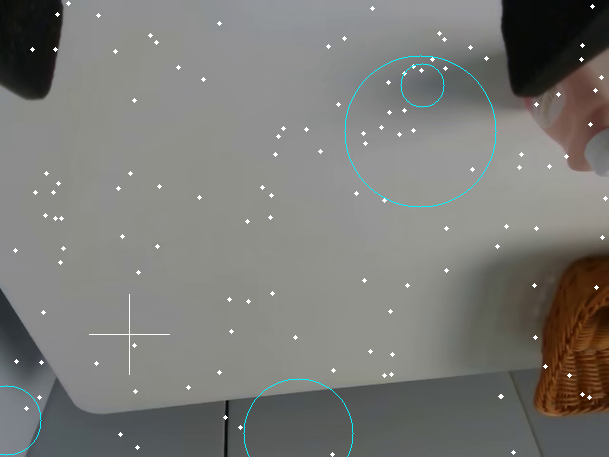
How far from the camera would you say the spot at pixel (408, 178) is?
Approximately 46.9 centimetres.
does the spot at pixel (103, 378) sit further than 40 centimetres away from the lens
Yes.
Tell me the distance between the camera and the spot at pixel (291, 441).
75.9 centimetres from the camera.
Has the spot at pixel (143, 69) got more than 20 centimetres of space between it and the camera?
Yes.
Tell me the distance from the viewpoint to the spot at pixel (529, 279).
Approximately 56.3 centimetres.
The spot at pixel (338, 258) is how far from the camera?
Estimated at 52.3 centimetres.
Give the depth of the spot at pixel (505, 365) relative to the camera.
Around 65.6 centimetres.
